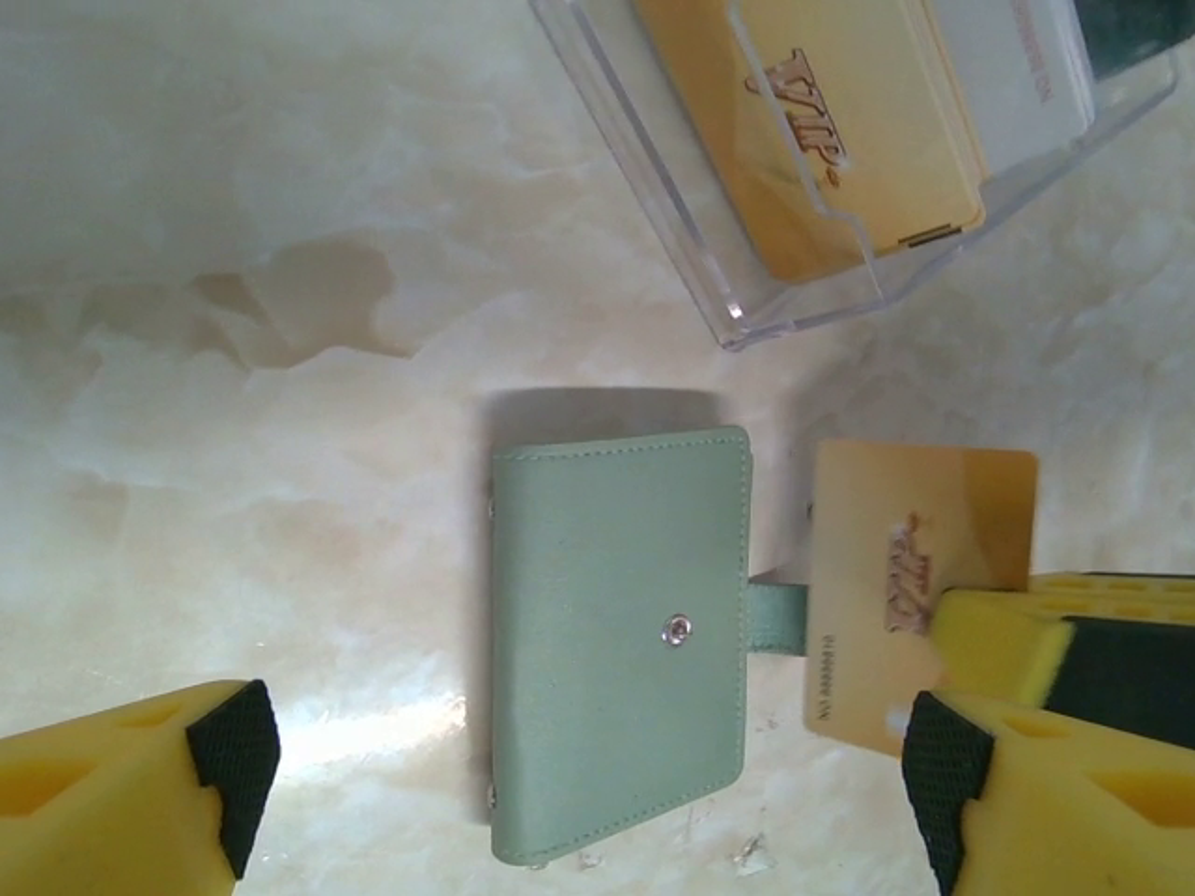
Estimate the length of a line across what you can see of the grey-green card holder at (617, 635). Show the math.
Physical size ~ 10.3 cm
Edges: (646, 440), (649, 819)
Size in the image = sqrt((649 - 646)**2 + (819 - 440)**2) = 379 px
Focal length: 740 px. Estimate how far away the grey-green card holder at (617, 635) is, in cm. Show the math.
Distance = focal length * physical size / size in the image = 740 * 10.3 / 379 = 20.1 cm
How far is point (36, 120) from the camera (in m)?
0.13
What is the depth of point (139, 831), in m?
0.07
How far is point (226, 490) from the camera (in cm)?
15.6
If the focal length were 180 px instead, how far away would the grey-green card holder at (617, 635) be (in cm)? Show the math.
Distance = focal length * physical size / size in the image = 180 * 10.3 / 379 = 4.9 cm
